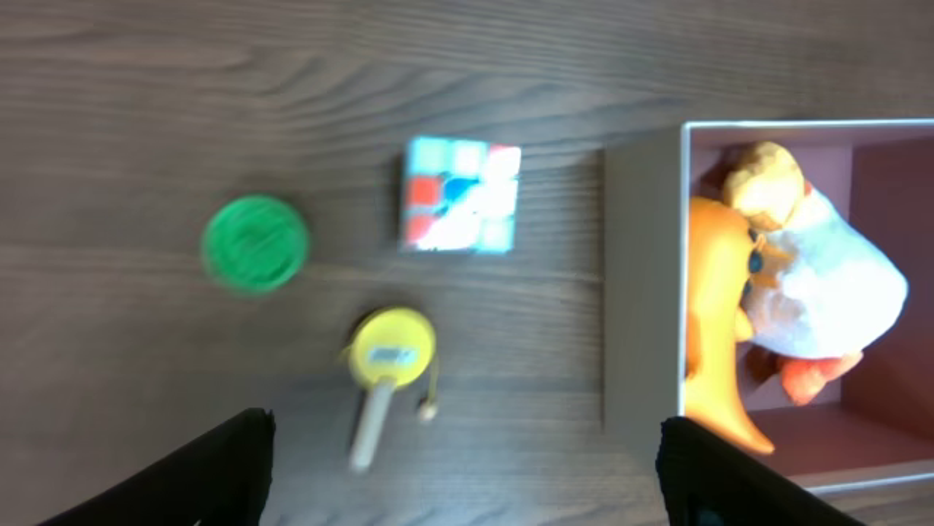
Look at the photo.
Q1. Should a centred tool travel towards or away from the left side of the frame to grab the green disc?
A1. towards

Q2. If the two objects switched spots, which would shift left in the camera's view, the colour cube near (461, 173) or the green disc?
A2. the colour cube

